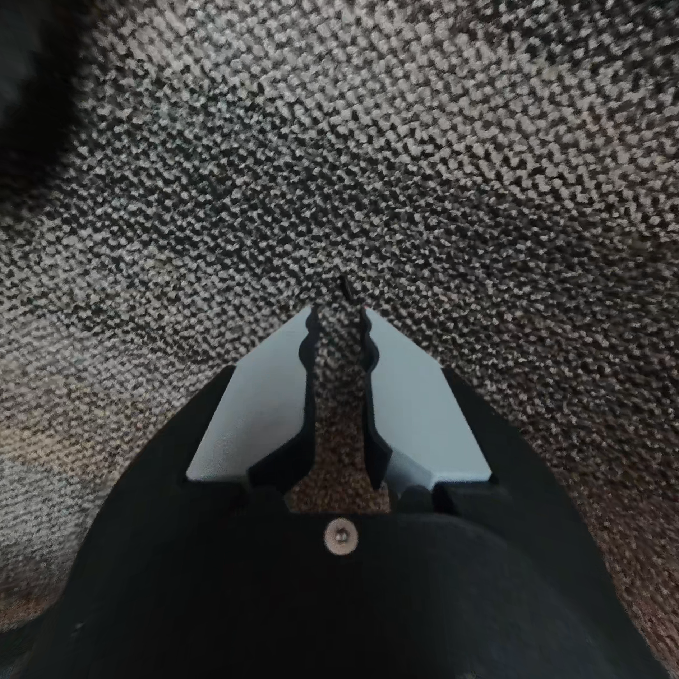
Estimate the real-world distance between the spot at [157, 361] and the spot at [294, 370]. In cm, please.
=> 15.4 cm
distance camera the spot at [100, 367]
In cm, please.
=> 20.5 cm
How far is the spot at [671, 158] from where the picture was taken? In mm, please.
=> 140 mm
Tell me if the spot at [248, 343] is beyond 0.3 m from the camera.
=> nope
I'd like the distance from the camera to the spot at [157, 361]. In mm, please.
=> 199 mm
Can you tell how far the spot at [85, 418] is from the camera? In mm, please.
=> 218 mm
